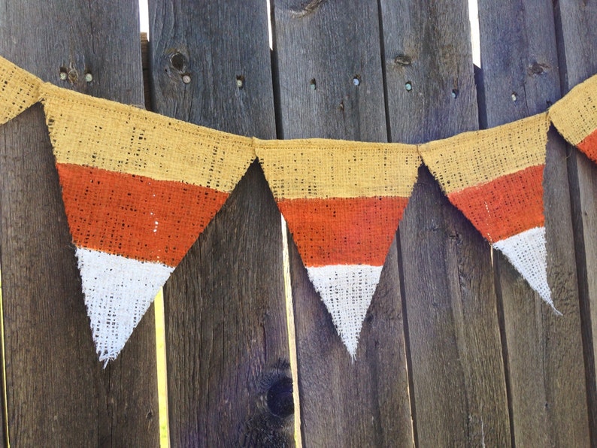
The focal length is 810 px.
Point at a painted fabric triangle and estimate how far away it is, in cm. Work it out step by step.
Position in the image: (134, 199)
Edge pixels: (114, 357), (139, 109)
Apparent span = sqrt((139 - 114)**2 + (357 - 109)**2) = 249 px
True span ~ 26.6 cm
Distance from the camera = focal length * true span / apparent span = 810 * 26.6 / 249 = 86.5 cm
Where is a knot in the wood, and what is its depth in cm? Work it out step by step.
Position in the image: (280, 398)
Edge pixels: (280, 416), (283, 376)
Apparent span = sqrt((283 - 280)**2 + (416 - 376)**2) = 40 px
True span ~ 4.6 cm
Distance from the camera = focal length * true span / apparent span = 810 * 4.6 / 40 = 93.1 cm
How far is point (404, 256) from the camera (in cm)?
99.9
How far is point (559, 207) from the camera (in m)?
1.06
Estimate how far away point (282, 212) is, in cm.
92.2
